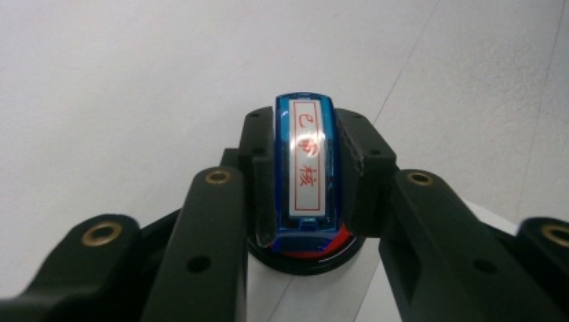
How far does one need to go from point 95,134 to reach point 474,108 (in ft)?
0.743

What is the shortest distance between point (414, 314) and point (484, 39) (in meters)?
0.234

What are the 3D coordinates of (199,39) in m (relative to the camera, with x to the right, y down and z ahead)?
(-0.055, -0.079, 0.192)

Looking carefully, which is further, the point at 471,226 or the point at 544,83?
the point at 544,83

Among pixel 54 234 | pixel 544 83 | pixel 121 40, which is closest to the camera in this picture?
pixel 54 234

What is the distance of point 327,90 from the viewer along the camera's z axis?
0.186 metres

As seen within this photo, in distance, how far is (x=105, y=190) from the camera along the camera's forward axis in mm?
145

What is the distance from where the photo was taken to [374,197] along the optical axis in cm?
8.3

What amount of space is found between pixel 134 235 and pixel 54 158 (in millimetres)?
125

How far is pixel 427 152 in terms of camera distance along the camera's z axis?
174mm

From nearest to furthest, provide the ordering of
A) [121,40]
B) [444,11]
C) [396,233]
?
[396,233] < [121,40] < [444,11]

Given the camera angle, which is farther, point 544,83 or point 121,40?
point 544,83

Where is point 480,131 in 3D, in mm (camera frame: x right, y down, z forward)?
(121, -18, 185)

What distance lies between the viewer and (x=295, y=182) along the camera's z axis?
8.9 centimetres

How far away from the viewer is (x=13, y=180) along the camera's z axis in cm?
14.2

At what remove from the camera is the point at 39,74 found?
0.168 m

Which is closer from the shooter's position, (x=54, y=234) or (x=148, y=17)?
(x=54, y=234)

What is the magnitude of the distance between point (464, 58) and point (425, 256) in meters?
0.203

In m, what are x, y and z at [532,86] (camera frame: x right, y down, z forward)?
(0.172, -0.052, 0.207)

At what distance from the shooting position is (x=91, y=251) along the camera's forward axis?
0.179ft

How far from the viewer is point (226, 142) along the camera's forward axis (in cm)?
16.3

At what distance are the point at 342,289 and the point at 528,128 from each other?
0.161 meters

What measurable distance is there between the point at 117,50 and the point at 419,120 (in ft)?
0.623
